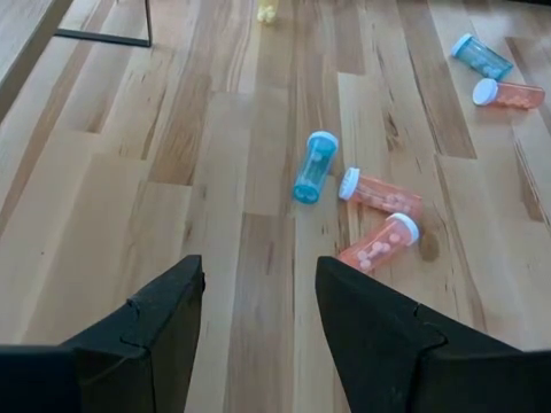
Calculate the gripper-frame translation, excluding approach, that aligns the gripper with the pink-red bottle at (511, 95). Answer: 28.3 centimeters right / 3.6 centimeters up
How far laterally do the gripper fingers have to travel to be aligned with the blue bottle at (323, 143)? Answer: 6.8 centimeters right
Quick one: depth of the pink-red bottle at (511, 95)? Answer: 38.8 centimeters
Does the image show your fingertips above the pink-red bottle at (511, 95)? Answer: no
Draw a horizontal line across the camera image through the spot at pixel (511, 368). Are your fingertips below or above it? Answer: above
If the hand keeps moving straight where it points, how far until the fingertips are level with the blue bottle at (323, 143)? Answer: 22.5 centimeters
